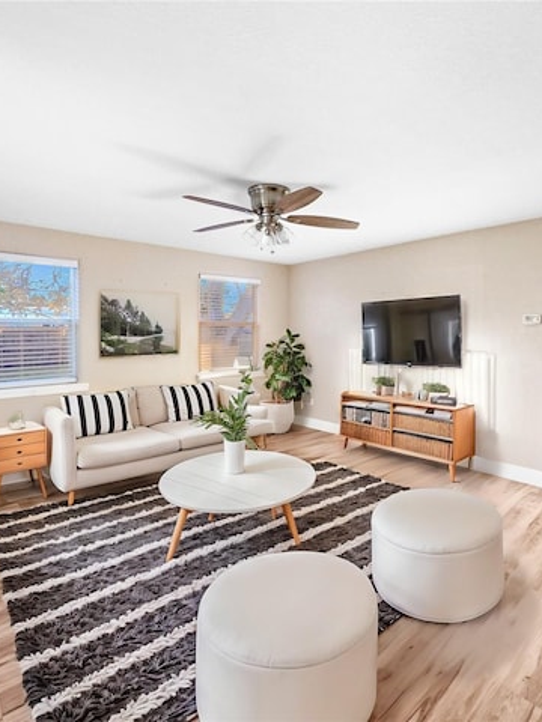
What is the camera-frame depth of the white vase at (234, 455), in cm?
305.5
